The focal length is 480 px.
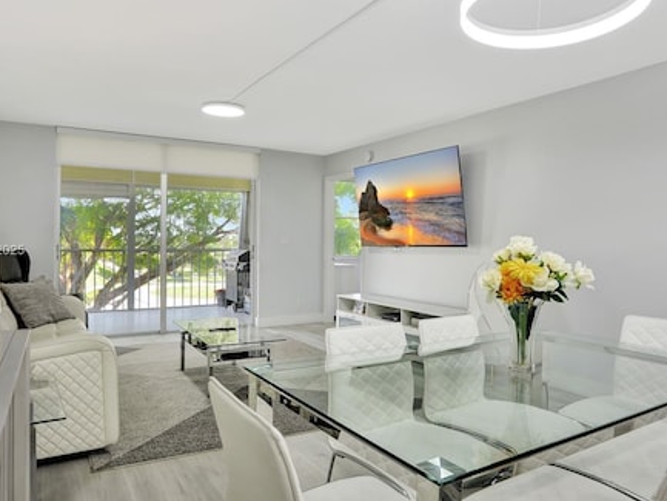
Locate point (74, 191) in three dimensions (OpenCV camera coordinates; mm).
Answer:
(-3022, -682, 5568)

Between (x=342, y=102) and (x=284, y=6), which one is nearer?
(x=284, y=6)

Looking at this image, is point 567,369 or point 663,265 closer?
point 567,369

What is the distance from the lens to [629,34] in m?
2.89

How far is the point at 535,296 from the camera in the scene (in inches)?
77.3

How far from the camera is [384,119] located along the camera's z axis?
16.1ft

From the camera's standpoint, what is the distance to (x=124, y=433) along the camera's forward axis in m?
2.90

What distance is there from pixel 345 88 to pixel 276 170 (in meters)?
2.80

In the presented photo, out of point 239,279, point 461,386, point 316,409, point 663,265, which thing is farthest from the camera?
point 239,279

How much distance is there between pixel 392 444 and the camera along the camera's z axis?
1.26 meters

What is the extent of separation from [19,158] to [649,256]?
5.91 metres

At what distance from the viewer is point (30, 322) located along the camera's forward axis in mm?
3347

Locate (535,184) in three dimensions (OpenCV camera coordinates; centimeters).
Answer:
(171, -56, 417)

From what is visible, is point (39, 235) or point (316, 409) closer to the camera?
point (316, 409)

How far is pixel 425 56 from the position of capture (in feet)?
10.5

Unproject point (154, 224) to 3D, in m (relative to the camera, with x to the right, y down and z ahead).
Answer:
(-2.22, -0.32, 5.96)

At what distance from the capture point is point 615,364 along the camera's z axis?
219 cm

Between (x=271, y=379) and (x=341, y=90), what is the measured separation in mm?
2868

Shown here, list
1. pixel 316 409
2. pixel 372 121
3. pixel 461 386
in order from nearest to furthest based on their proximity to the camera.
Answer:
1. pixel 316 409
2. pixel 461 386
3. pixel 372 121

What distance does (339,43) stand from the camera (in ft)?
9.88

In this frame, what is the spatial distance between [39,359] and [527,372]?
7.42ft

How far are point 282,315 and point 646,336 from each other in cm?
468

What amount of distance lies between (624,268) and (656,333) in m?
1.14
